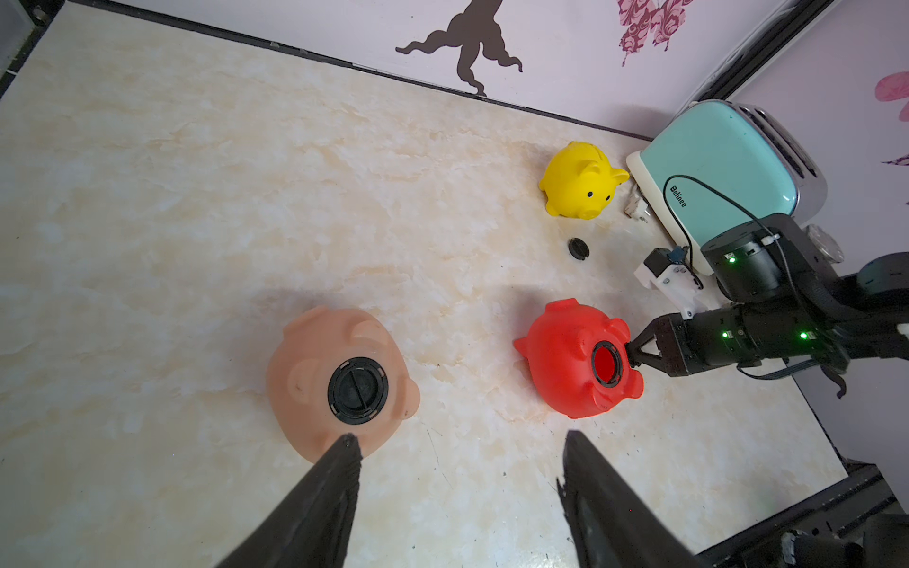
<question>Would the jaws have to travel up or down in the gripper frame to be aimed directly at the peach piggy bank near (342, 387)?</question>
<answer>It's down in the gripper's frame.</answer>
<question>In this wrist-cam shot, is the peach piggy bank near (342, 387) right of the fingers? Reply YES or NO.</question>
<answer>NO</answer>
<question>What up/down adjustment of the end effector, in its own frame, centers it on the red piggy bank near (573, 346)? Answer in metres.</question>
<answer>Move the gripper 0.116 m down.</answer>
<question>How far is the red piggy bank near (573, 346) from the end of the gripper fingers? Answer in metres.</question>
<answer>That's about 0.249 m.</answer>
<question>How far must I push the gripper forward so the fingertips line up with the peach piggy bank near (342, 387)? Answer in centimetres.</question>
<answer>The peach piggy bank near (342, 387): 10.9 cm.</answer>
